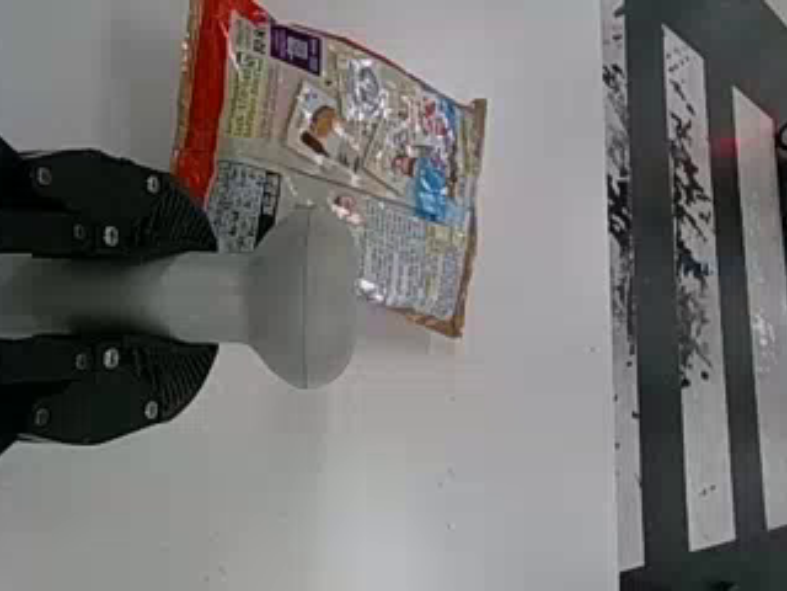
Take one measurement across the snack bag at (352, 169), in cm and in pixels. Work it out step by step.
Physical size: about 19.8 cm
Opposite edges: (180, 103), (476, 216)
Apparent size = sqrt((476 - 180)^2 + (216 - 103)^2) = 317 px
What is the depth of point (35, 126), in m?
0.26
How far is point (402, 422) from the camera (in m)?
0.37
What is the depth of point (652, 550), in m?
1.87
